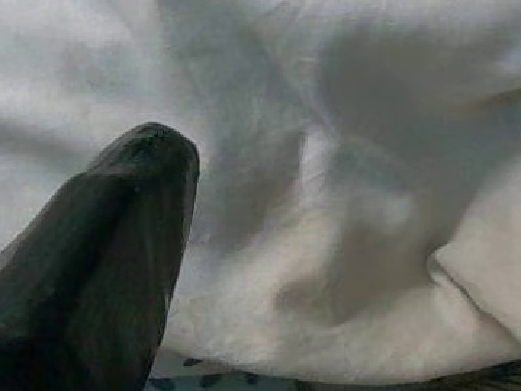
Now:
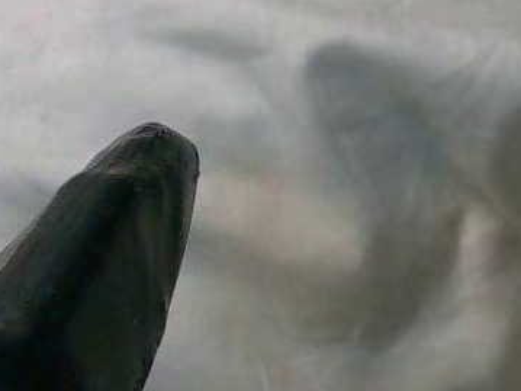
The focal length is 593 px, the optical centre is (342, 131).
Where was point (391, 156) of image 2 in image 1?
[234, 79]
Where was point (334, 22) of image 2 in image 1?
out of view
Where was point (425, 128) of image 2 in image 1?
[263, 55]
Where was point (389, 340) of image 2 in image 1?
[236, 242]
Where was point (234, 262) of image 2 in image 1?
hidden
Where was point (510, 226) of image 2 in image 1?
[340, 143]
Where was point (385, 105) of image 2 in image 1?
[228, 34]
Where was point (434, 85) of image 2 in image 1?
[269, 16]
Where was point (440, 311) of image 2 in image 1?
[281, 217]
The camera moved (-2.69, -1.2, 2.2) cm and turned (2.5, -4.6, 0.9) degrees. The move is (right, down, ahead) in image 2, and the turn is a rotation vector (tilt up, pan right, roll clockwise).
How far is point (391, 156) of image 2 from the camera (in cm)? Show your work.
Same point in image 1: (234, 79)
Lens distortion: small
Corrected for the turn = (234, 79) rotated by (-2.5, 4.6, -0.9) degrees = (282, 107)
Parallax in x = 282 - 391 = -109 px
Pixels from centre = 282 - 342 = -60 px
Depth = (focal length * move right - pixels from centre * move ahead) / parallax = (593 * (-2.69) - (-60) * 2.2) / (-109) = (-1595.17 - (-132)) / (-109) = -1463.17 / (-109) = 13.4 cm
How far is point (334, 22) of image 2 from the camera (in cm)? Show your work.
Same point in image 1: out of view, so can't triangulate
Depth ≈ 13.9 cm
